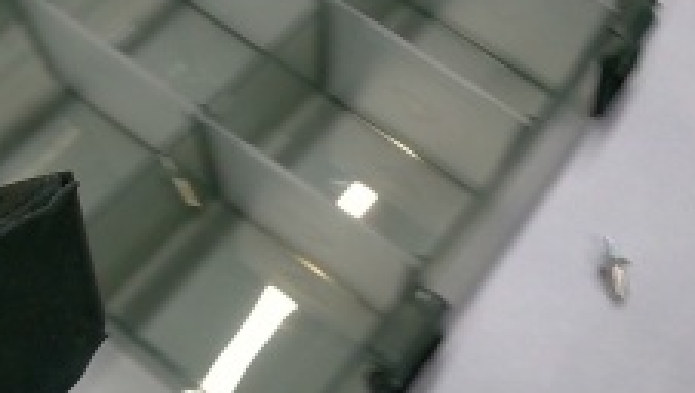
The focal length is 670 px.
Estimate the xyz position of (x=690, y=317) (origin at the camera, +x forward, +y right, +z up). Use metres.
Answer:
(0.187, 0.101, -0.035)

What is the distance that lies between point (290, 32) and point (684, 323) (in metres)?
0.138

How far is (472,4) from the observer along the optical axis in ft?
0.717

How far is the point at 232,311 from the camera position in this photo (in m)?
0.181

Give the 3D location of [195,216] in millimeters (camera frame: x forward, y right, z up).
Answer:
(191, -42, -6)

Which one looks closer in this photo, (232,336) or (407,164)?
(232,336)

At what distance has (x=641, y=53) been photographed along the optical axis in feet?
0.750

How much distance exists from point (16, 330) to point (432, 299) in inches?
3.74

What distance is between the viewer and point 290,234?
18.2 cm

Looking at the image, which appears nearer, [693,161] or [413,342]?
[413,342]

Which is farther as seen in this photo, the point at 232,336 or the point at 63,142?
the point at 63,142

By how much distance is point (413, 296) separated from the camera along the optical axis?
0.480 ft

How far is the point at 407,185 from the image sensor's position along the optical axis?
203mm

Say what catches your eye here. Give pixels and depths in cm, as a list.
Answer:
- small screw (613, 268): 19.2 cm

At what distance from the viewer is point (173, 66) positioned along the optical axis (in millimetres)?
218

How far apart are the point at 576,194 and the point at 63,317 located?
16.4 centimetres

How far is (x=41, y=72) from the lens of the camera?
0.701 ft

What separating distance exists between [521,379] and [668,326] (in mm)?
48
